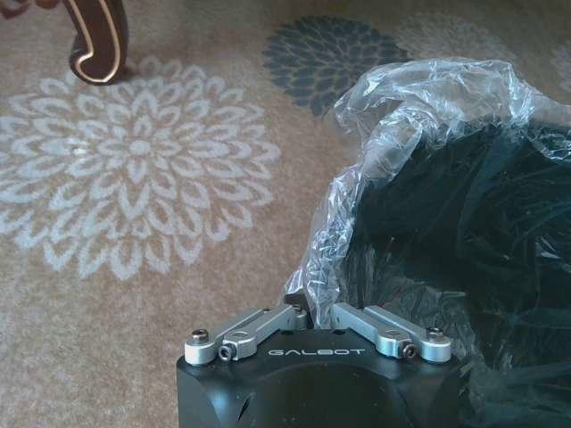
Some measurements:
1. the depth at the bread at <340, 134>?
No bread in view.
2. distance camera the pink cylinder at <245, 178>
Not in frame.
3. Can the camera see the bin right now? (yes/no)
Yes.
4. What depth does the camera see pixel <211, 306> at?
Around 0.463 metres.
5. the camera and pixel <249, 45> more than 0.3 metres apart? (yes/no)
Yes.
